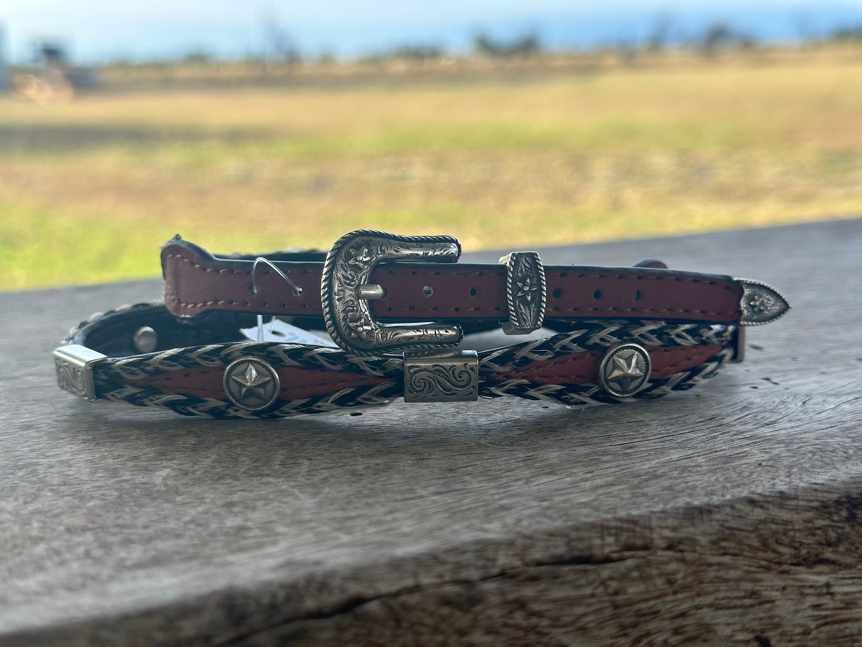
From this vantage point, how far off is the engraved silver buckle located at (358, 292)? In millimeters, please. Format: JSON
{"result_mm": 325}

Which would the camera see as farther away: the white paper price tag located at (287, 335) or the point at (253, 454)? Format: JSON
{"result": "white paper price tag located at (287, 335)"}

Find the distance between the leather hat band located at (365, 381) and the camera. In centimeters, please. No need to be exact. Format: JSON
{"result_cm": 33}

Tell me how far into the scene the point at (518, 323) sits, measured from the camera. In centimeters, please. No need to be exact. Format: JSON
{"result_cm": 34}

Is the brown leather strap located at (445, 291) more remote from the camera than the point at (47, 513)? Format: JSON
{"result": true}

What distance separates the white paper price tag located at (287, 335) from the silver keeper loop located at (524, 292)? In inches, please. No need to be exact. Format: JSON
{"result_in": 3}

